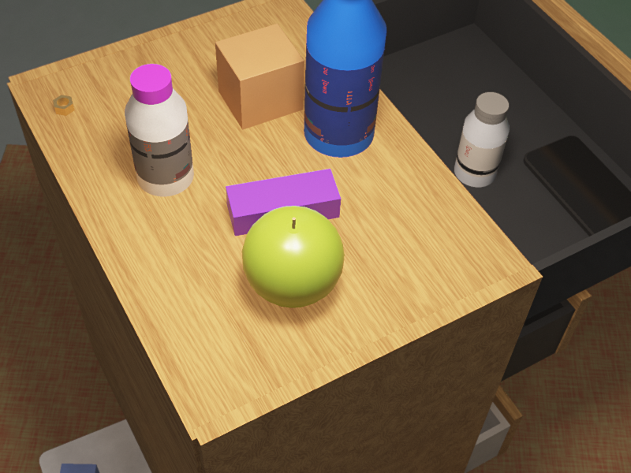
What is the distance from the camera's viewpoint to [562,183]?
902 mm

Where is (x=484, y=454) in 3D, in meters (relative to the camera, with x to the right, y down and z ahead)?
(0.200, 0.258, 1.074)

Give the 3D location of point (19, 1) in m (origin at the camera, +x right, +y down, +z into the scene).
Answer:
(-0.990, -0.787, 3.031)

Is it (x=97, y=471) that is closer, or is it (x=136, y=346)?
(x=136, y=346)

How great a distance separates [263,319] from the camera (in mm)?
671

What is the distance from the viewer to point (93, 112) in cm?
79.6

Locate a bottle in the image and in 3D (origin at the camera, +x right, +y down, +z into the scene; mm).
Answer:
[158, 132], at (-118, -78, 681)

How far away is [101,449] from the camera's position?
1109 mm

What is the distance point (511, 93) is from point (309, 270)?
457mm

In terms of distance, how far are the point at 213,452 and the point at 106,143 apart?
0.29 m

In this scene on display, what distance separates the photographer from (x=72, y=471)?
104.9cm

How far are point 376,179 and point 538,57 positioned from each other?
324mm

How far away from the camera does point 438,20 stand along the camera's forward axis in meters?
1.02

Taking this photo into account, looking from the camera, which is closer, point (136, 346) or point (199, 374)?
point (199, 374)

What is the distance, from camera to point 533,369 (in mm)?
1196

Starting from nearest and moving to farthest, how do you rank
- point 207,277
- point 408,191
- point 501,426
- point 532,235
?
point 207,277 → point 408,191 → point 532,235 → point 501,426

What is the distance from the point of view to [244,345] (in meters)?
0.66

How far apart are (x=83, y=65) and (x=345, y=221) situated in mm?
295

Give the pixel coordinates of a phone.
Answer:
(580, 184)
